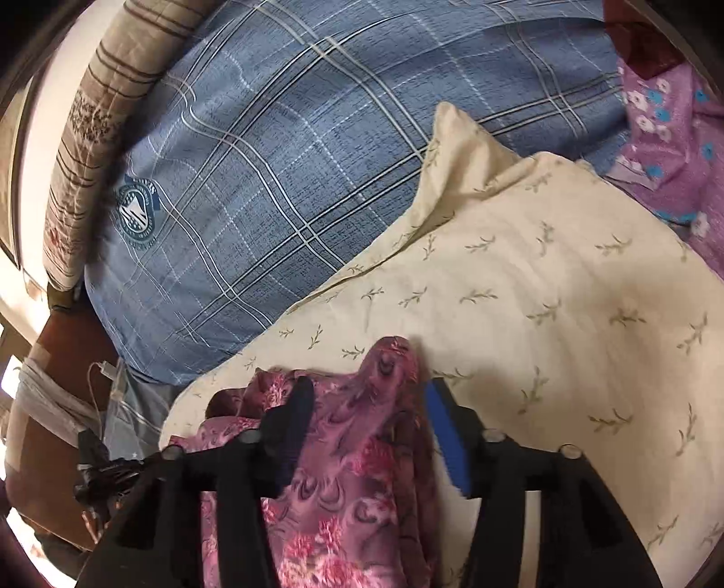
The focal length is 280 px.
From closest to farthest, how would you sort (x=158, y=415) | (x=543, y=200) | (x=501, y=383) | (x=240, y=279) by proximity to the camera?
(x=501, y=383) < (x=543, y=200) < (x=240, y=279) < (x=158, y=415)

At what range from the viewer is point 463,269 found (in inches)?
7.75

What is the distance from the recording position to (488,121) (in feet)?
0.613

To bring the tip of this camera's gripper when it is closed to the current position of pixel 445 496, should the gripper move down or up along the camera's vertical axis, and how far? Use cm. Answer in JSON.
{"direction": "down", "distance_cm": 6.5}

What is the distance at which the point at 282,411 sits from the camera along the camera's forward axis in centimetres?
9.2

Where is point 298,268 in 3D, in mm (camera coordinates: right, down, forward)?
(-81, -49, 324)

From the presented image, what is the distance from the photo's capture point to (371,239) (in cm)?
29.0

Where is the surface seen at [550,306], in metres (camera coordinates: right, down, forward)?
(0.108, -0.001, 0.138)

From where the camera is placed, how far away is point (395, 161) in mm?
232

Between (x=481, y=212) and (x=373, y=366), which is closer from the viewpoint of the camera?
(x=373, y=366)

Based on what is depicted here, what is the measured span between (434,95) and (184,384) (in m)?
0.700

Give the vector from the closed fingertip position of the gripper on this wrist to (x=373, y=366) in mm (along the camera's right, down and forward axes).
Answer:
(3, -2, 38)

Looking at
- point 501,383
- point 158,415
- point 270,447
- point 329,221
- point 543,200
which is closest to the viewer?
point 270,447

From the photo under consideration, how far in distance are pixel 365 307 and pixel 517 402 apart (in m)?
0.156

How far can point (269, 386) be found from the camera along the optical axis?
0.807 feet

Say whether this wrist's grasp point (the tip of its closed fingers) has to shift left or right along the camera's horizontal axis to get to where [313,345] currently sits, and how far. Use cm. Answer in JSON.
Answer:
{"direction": "left", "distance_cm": 5.2}

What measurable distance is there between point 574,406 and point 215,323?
0.462 metres

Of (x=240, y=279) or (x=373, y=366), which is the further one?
(x=240, y=279)

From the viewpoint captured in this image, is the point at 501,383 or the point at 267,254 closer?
the point at 501,383

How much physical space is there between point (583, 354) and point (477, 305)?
0.259 feet

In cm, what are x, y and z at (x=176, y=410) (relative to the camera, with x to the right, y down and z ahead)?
(-38.3, 20.5, 43.7)

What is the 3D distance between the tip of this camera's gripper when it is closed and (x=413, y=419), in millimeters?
37

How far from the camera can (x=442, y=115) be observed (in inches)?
7.04

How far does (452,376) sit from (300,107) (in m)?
0.271

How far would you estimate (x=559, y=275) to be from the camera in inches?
5.51

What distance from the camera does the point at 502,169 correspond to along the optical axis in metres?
0.190

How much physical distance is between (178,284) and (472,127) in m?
0.456
